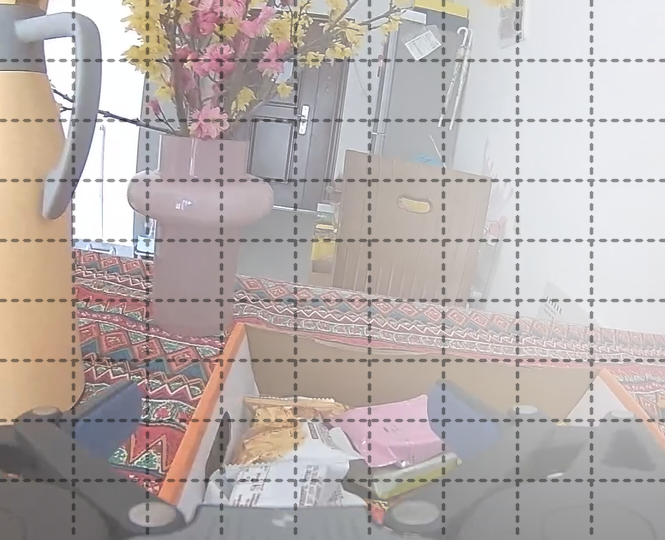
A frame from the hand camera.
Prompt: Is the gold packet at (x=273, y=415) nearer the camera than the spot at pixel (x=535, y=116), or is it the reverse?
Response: The gold packet at (x=273, y=415).

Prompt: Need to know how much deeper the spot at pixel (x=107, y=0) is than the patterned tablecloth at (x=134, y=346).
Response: Roughly 178.1 centimetres.

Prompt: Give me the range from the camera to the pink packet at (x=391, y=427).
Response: Roughly 28.9 centimetres.

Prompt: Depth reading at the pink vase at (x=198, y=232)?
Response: Roughly 41.7 centimetres.

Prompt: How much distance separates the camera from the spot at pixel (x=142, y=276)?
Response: Roughly 56.4 centimetres.

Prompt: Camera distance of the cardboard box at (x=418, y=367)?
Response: Roughly 34.9 centimetres.

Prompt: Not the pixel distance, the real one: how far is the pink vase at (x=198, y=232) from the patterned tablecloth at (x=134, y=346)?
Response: Roughly 12.8 centimetres.

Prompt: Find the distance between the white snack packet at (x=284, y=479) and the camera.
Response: Roughly 19.6 centimetres.

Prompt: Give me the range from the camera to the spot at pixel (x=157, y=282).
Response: Roughly 44.1 centimetres.

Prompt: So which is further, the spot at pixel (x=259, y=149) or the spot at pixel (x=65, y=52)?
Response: The spot at pixel (x=259, y=149).

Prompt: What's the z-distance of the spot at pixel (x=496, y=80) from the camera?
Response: Roughly 224.1 centimetres.

